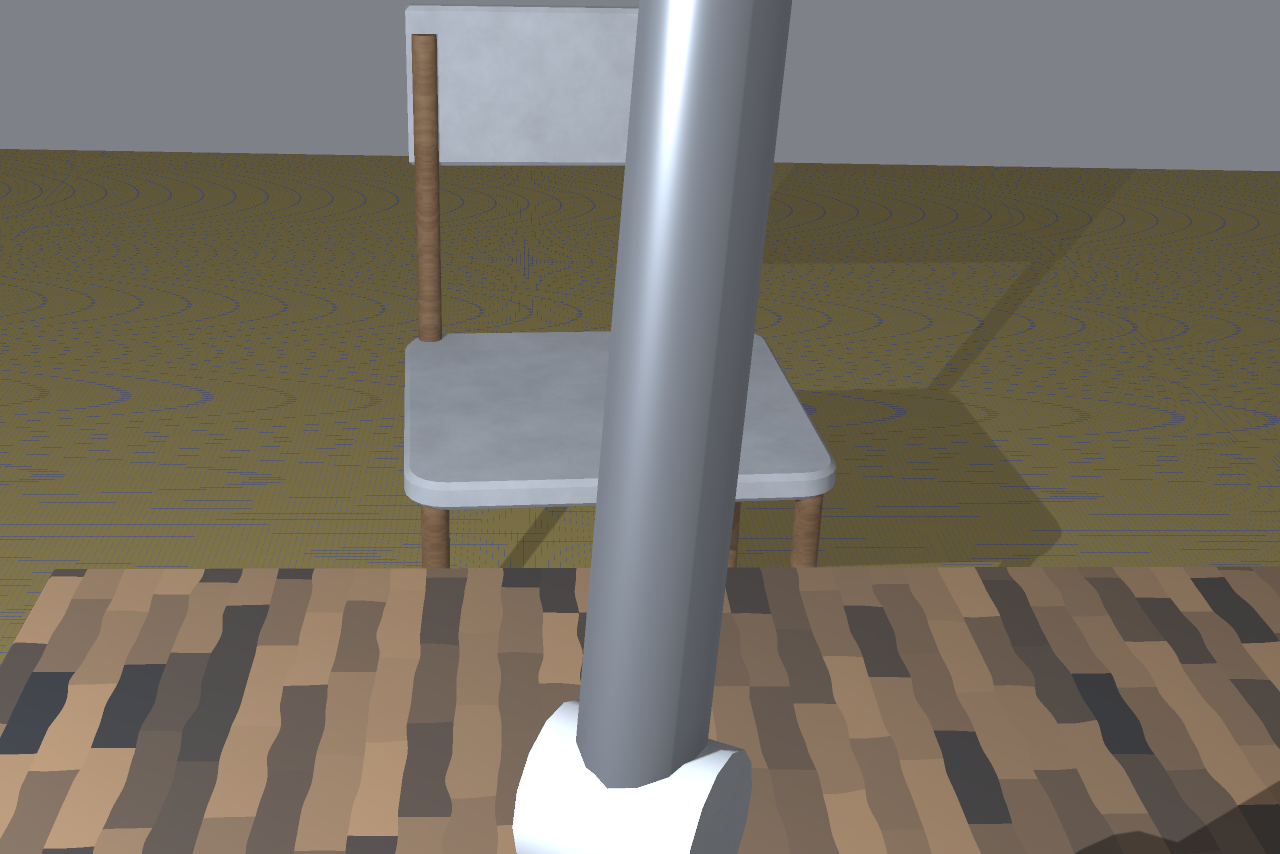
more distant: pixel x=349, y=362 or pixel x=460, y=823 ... Pixel x=349, y=362
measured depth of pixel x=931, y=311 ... 341 centimetres
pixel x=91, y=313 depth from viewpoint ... 322 centimetres
